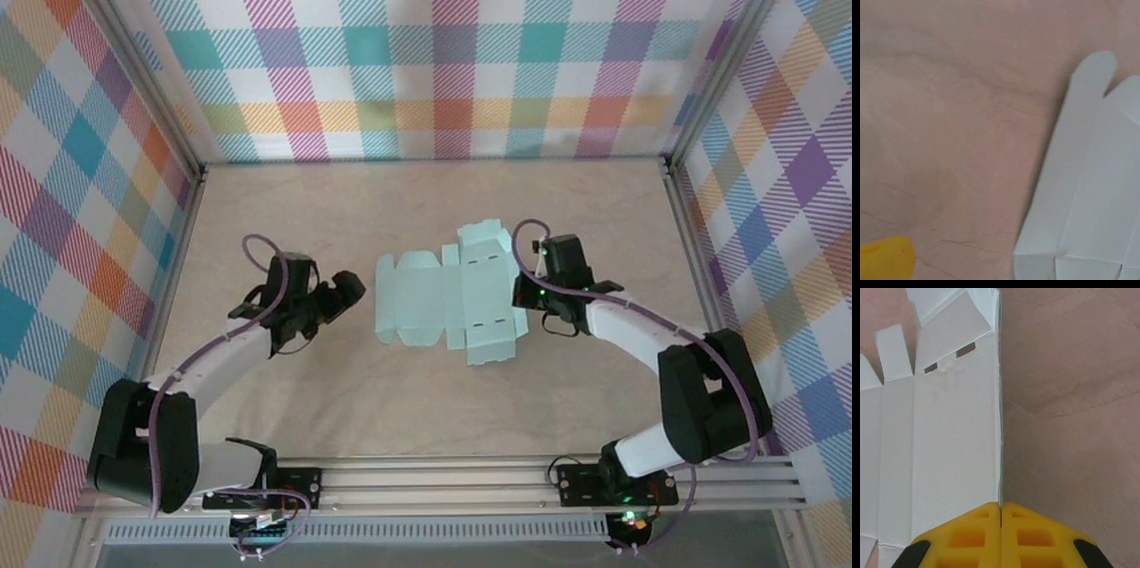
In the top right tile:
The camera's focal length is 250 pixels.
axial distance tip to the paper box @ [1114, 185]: 6 inches
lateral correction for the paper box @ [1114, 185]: right
